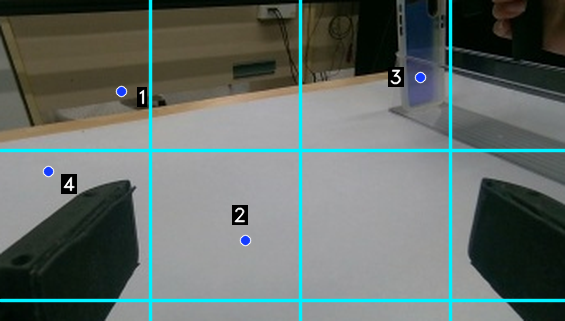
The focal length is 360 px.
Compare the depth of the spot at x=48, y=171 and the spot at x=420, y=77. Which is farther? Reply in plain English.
It's the spot at x=420, y=77.

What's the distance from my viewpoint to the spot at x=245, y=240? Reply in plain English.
Roughly 24.1 centimeters from the viewpoint.

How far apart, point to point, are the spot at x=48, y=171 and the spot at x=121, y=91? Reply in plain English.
It's about 119.4 centimeters.

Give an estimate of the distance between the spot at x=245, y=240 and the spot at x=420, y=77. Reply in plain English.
Approximately 30.6 centimeters.

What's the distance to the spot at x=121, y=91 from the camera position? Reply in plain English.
The camera is 139.4 centimeters from the spot at x=121, y=91.

